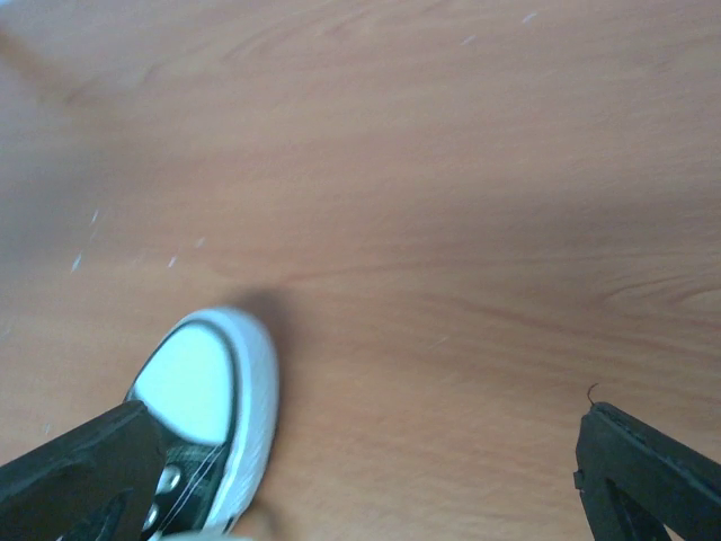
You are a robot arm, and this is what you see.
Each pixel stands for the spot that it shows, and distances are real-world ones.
- line length pixel (377, 231) to pixel (264, 99): 15 centimetres
- measured depth of pixel (51, 157): 41 centimetres
- sensor-to-pixel (539, 307) distance: 20 centimetres
- pixel (264, 99) range from camera: 32 centimetres
